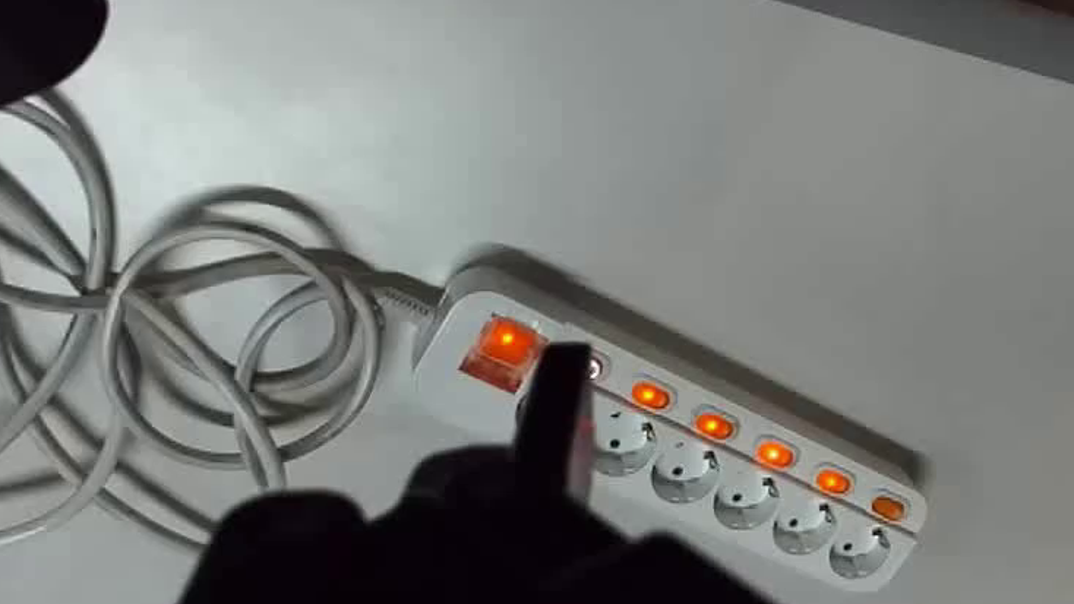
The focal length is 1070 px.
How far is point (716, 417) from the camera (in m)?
0.587
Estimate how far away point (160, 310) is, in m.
0.525
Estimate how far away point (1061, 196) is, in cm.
62.1
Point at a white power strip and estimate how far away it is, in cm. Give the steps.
Location: (760, 484)
Opposite edges: (639, 504), (702, 364)
Size in pixels = √((702 - 639)² + (504 - 364)²) = 154 px
Actual size ≈ 8.6 cm
Depth = focal length × actual size / size in pixels = 1070 × 8.6 / 154 = 59.8 cm
